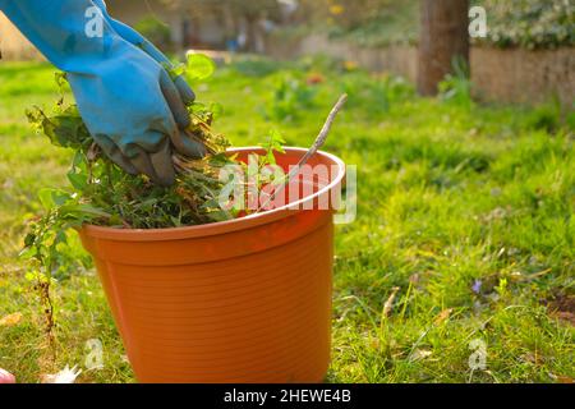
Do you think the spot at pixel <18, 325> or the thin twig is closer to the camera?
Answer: thin twig
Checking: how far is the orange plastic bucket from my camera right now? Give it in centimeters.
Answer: 106.3
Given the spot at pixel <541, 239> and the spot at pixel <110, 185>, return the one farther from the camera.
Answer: spot at pixel <541, 239>
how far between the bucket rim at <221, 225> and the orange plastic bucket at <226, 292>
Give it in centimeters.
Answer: 8.1
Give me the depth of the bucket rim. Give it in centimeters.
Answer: 103.0
